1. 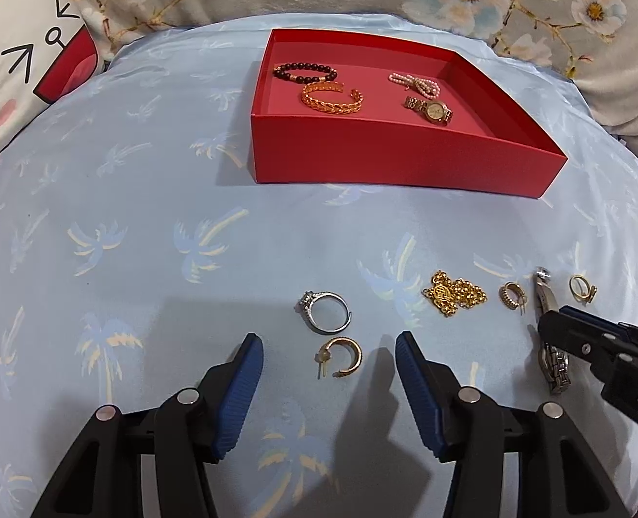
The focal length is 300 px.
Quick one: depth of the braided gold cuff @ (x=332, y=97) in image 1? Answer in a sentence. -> The braided gold cuff @ (x=332, y=97) in image 1 has a depth from the camera of 26.2 cm.
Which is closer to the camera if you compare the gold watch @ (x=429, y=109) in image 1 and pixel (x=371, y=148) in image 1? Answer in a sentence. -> When the gold watch @ (x=429, y=109) in image 1 and pixel (x=371, y=148) in image 1 are compared by distance to the camera, the closer is pixel (x=371, y=148) in image 1.
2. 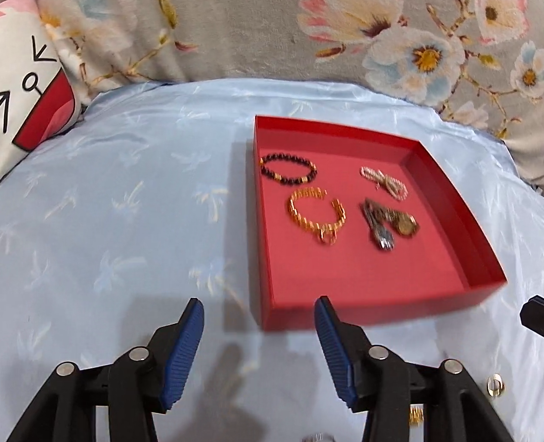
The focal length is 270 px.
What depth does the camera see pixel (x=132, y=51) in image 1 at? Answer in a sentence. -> Pixel (x=132, y=51) in image 1 has a depth from the camera of 37.1 cm.
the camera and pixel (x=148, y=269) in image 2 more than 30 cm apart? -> no
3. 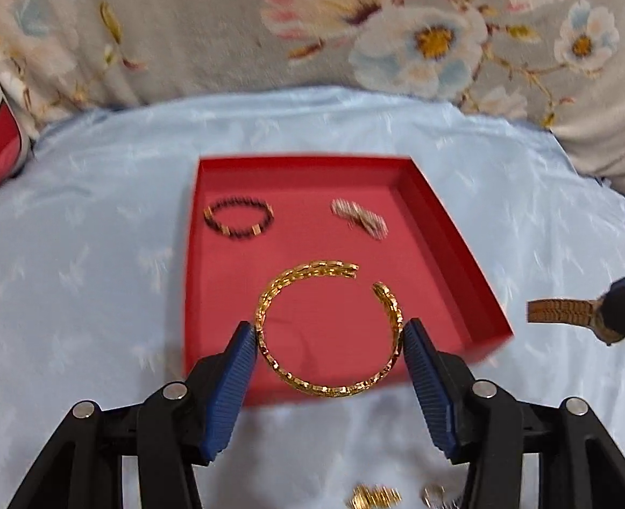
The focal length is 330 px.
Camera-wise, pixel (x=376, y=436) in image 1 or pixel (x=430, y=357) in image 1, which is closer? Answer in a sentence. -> Measured from the camera, the closer of pixel (x=376, y=436) in image 1 and pixel (x=430, y=357) in image 1 is pixel (x=376, y=436) in image 1.
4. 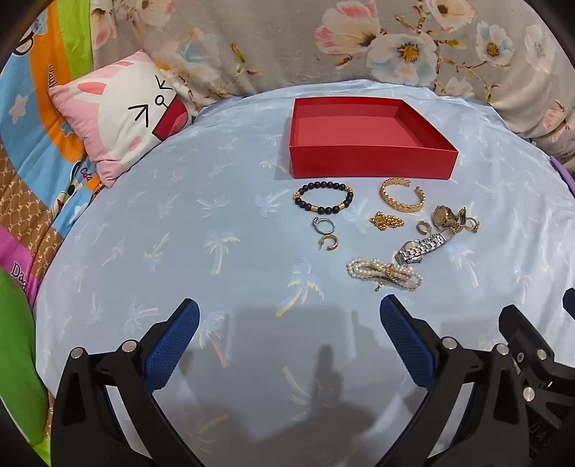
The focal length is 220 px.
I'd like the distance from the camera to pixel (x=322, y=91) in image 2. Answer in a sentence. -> From where the picture was taken, pixel (x=322, y=91) in image 2 is about 44.1 cm away.
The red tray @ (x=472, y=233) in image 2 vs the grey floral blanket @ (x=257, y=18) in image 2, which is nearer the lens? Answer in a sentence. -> Looking at the red tray @ (x=472, y=233) in image 2 and the grey floral blanket @ (x=257, y=18) in image 2, the camera sits closer to the red tray.
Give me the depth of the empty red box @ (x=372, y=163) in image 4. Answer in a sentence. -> Looking through the camera, the empty red box @ (x=372, y=163) in image 4 is about 26.3 cm away.
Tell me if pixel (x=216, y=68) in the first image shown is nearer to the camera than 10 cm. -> no
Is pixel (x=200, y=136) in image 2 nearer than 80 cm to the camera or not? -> yes
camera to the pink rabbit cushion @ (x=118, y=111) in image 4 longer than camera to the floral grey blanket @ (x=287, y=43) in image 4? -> no
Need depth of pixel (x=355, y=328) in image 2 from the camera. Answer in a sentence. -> The depth of pixel (x=355, y=328) in image 2 is 9.1 cm.
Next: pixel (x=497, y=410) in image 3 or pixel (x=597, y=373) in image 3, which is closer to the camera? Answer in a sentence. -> Weighing pixel (x=497, y=410) in image 3 against pixel (x=597, y=373) in image 3 for camera distance, the nearer is pixel (x=497, y=410) in image 3.
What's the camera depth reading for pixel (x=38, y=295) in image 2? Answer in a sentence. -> In camera coordinates, pixel (x=38, y=295) in image 2 has a depth of 15.6 cm.
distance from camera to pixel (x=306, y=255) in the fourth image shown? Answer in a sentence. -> From the lens, pixel (x=306, y=255) in the fourth image shown is about 21.2 cm away.
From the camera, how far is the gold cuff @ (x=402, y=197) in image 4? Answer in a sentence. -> The camera sees the gold cuff @ (x=402, y=197) in image 4 at a depth of 24.8 cm.
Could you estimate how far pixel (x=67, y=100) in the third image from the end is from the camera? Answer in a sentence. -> The z-distance from the camera to pixel (x=67, y=100) in the third image from the end is 34.8 cm.
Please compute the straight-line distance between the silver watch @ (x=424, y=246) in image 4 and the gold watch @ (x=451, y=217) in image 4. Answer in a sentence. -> Measured in 3D, the distance from the silver watch @ (x=424, y=246) in image 4 to the gold watch @ (x=451, y=217) in image 4 is 7.0 cm.
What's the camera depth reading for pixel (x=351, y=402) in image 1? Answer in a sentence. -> Looking through the camera, pixel (x=351, y=402) in image 1 is about 11.5 cm away.
